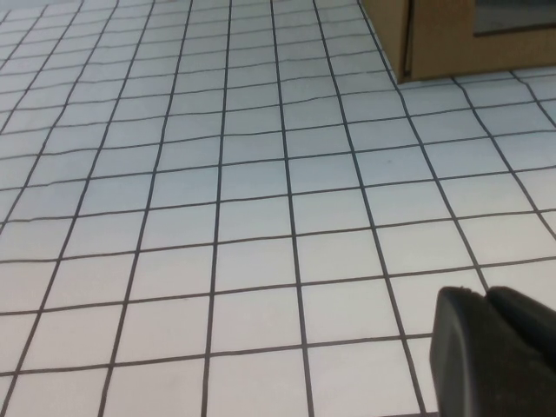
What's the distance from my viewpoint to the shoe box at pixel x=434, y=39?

389 millimeters

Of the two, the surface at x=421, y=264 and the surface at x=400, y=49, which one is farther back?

the surface at x=400, y=49

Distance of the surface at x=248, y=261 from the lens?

295 millimeters

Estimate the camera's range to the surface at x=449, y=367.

101 millimeters

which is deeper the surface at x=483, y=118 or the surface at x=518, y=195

the surface at x=483, y=118

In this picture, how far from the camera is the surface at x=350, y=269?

284 millimeters

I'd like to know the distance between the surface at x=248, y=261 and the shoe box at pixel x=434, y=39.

225 millimeters

